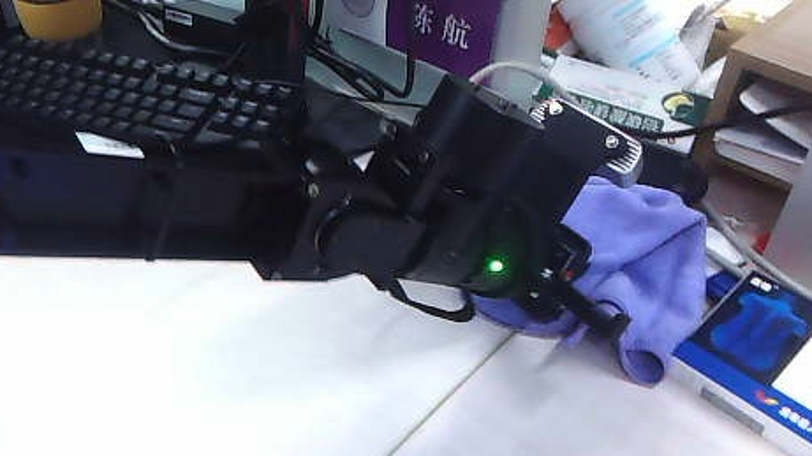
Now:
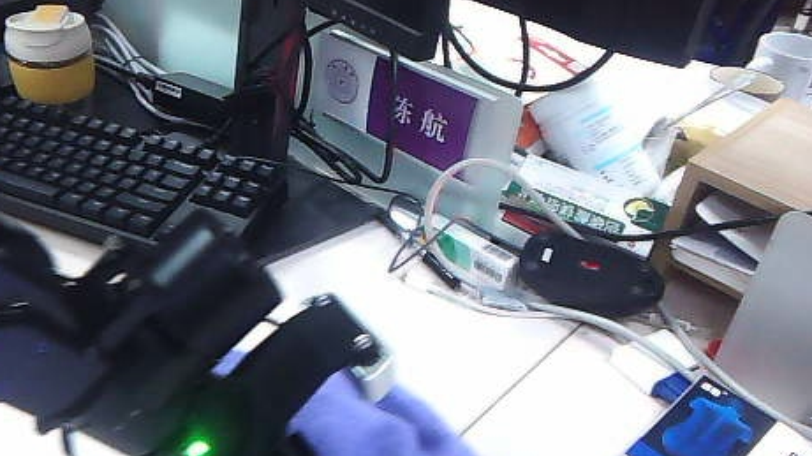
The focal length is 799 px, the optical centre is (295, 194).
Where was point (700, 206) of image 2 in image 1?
[743, 95]
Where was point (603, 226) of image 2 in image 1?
[641, 124]
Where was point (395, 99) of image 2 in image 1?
[414, 7]
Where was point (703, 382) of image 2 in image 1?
[753, 278]
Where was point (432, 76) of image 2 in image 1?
out of view
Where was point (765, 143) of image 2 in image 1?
[810, 24]
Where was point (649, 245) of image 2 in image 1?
[690, 141]
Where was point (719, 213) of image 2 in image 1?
[764, 101]
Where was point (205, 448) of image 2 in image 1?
moved
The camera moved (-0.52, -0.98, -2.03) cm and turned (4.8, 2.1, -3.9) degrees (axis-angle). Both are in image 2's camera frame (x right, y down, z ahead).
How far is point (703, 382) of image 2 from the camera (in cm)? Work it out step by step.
Match in image 1: (753, 278)
Lens distortion: small
Corrected for the turn = (753, 278) rotated by (-4.8, -2.1, 3.9) degrees = (712, 374)
Shift in x = 712 - 703 = 9 px, too small to triangulate
Estimated depth ≈ 56.5 cm
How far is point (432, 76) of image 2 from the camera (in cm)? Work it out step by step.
Match in image 1: out of view, so can't triangulate
Estimated depth ≈ 68.4 cm
